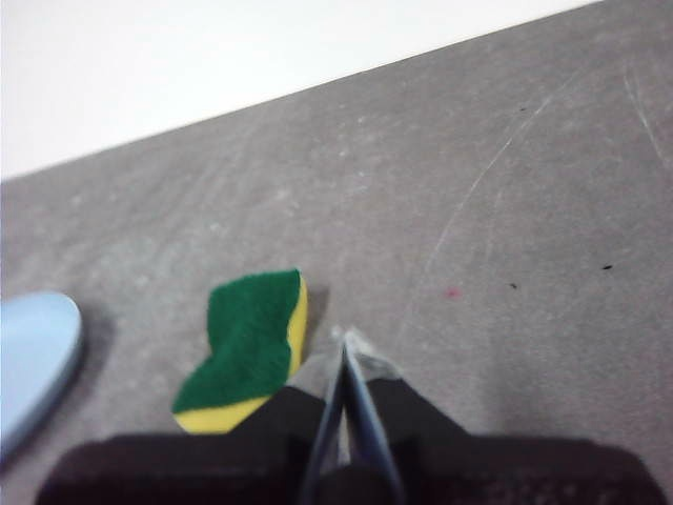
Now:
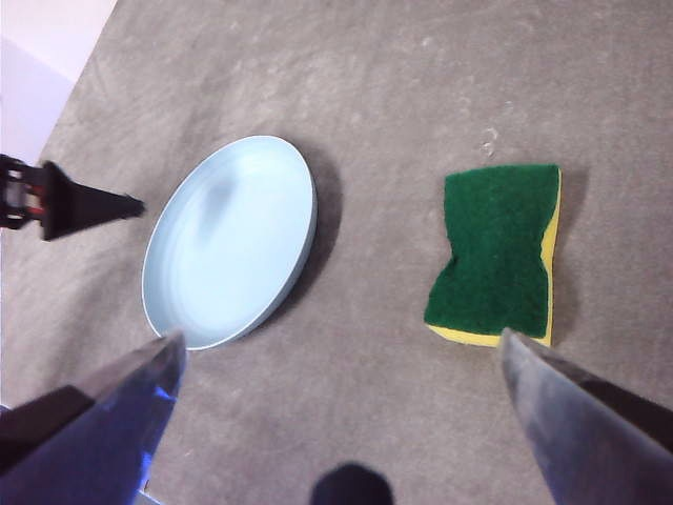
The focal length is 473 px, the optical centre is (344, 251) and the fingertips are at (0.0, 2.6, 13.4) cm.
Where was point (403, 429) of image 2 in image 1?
out of view
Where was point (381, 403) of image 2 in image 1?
out of view
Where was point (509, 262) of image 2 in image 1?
[257, 340]
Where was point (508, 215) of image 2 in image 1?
[259, 306]
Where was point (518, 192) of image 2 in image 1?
[267, 288]
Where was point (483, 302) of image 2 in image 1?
[230, 374]
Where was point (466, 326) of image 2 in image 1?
[212, 401]
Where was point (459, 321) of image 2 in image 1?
[206, 398]
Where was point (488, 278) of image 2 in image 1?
[237, 353]
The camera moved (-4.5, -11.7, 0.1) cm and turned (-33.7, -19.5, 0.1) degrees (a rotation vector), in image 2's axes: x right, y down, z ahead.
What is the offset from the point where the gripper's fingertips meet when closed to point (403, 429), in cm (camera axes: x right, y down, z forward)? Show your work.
Match in image 1: out of view, so can't triangulate
Estimated depth ≈ 28.8 cm
Right of the camera = (x − centre x) × depth ÷ focal length = (403 − 344) × 28.8 ÷ 473 = 3.6 cm
Down from the camera = (y − centre y) × depth ÷ focal length = (429 − 251) × 28.8 ÷ 473 = 10.8 cm
Offset = (right, down, depth) − fingertips = (3.6, 10.8, 28.8) − (0.0, 2.6, 13.4) = (3.6, 8.2, 15.4) cm
Is that point where the fingertips would close? no
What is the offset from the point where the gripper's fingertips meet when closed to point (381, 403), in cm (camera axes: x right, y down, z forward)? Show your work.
Match in image 1: out of view, so can't triangulate
Estimated depth ≈ 30.2 cm
Right of the camera = (x − centre x) × depth ÷ focal length = (381 − 344) × 30.2 ÷ 473 = 2.4 cm
Down from the camera = (y − centre y) × depth ÷ focal length = (403 − 251) × 30.2 ÷ 473 = 9.7 cm
Offset = (right, down, depth) − fingertips = (2.4, 9.7, 30.2) − (0.0, 2.6, 13.4) = (2.4, 7.1, 16.8) cm
Is that point where the fingertips would close? no
